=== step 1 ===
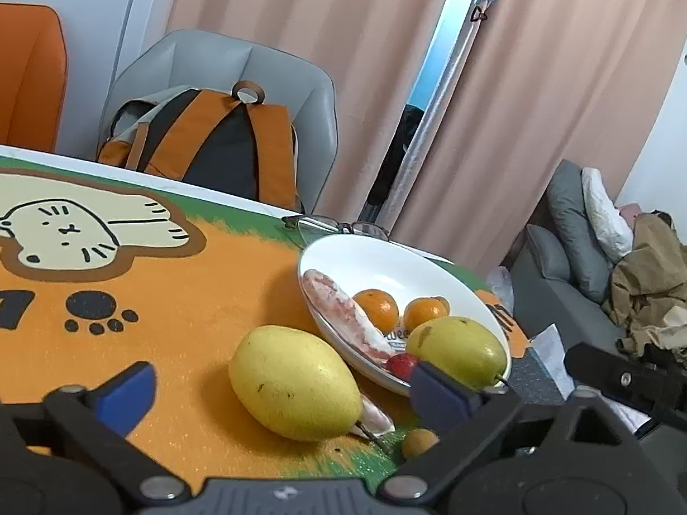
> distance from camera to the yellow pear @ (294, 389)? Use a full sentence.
The camera's distance to the yellow pear @ (294, 389) comes out to 0.210 metres.
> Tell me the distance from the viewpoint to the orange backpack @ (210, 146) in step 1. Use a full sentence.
The distance from the camera to the orange backpack @ (210, 146) in step 1 is 0.687 metres.
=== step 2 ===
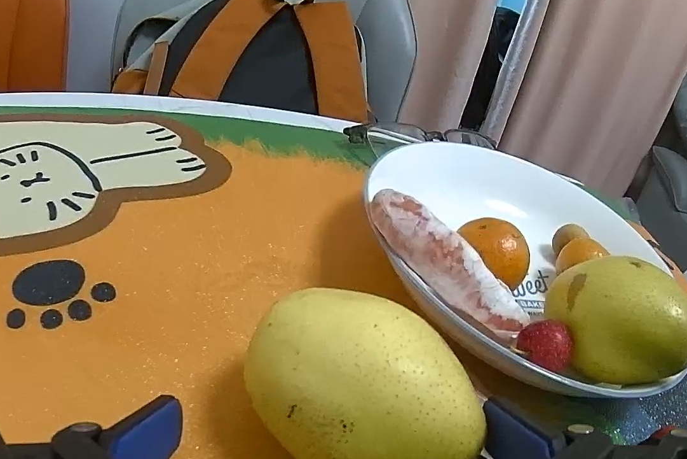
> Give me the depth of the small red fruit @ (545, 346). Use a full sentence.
From where the picture was taken, the small red fruit @ (545, 346) is about 0.186 metres away.
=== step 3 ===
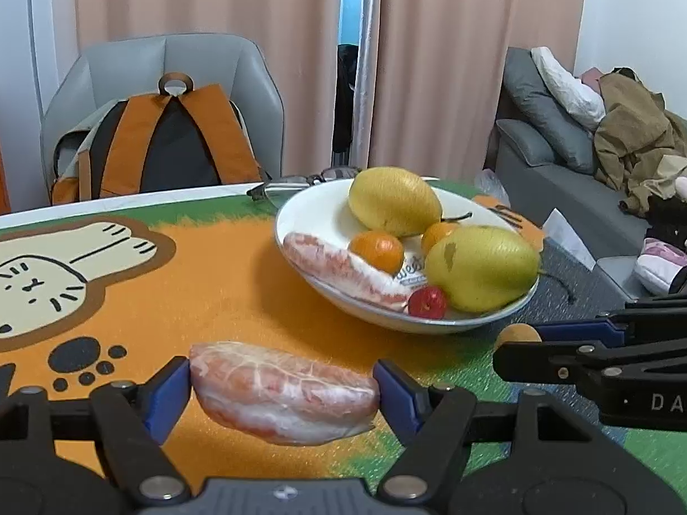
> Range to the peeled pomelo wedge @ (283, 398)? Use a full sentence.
Looking through the camera, the peeled pomelo wedge @ (283, 398) is about 0.128 metres away.
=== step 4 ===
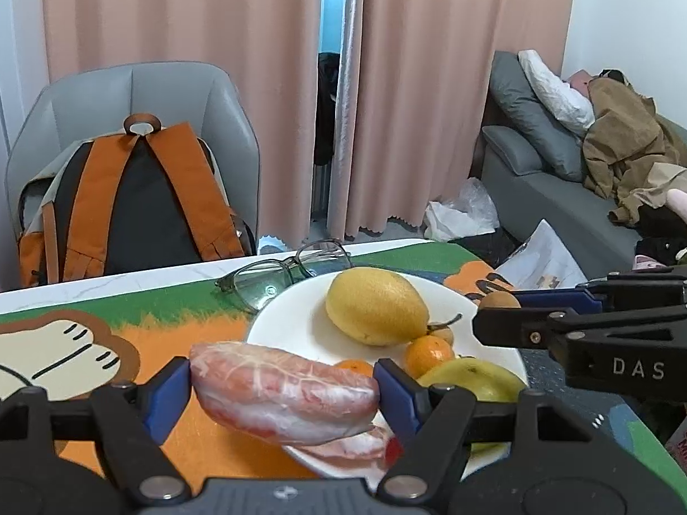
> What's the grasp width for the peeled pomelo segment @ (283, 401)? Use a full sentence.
The width of the peeled pomelo segment @ (283, 401) is 0.032 metres.
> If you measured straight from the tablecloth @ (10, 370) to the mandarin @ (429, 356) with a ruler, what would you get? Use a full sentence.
The mandarin @ (429, 356) lies at a distance from the tablecloth @ (10, 370) of about 0.337 metres.
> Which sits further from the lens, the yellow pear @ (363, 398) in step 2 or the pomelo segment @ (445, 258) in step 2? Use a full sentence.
In terms of distance to the camera, between the pomelo segment @ (445, 258) in step 2 and the yellow pear @ (363, 398) in step 2 the larger belongs to the pomelo segment.
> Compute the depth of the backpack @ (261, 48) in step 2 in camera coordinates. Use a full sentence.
The depth of the backpack @ (261, 48) in step 2 is 0.572 metres.
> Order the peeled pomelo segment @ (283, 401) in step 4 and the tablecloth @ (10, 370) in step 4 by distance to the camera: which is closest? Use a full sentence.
Between the peeled pomelo segment @ (283, 401) in step 4 and the tablecloth @ (10, 370) in step 4, the one closer to the camera is the peeled pomelo segment.
